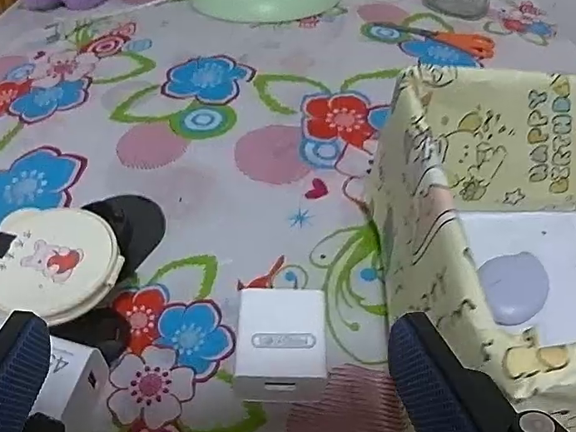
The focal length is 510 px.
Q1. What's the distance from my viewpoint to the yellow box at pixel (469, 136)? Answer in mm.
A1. Somewhere near 235 millimetres.

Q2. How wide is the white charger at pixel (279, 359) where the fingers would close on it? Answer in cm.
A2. The white charger at pixel (279, 359): about 3.7 centimetres.

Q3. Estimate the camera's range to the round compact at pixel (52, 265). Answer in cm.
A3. The round compact at pixel (52, 265) sits about 24.1 centimetres away.

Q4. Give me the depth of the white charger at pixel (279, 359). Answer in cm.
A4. Estimated at 20.0 centimetres.

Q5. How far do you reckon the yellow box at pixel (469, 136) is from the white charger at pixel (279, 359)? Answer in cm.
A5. About 14.3 centimetres, straight-line.

